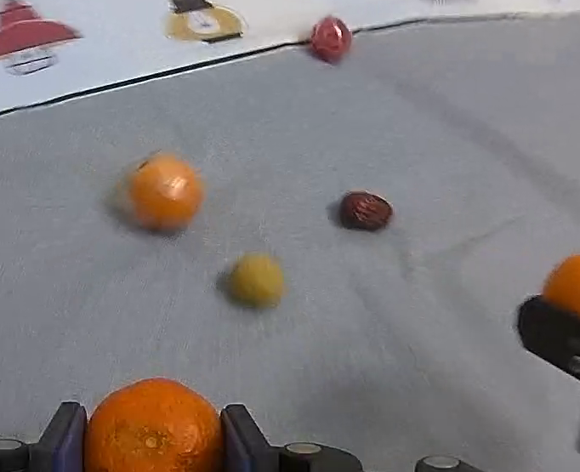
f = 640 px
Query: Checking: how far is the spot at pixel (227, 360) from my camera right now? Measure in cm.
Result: 29.0 centimetres
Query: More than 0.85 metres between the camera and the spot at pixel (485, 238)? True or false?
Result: false
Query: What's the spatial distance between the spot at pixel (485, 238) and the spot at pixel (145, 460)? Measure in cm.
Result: 30.8 centimetres
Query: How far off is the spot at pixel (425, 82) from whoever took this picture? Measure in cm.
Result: 48.3 centimetres
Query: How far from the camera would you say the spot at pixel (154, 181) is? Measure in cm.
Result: 31.7 centimetres
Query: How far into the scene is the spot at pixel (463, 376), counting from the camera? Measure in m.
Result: 0.313 metres
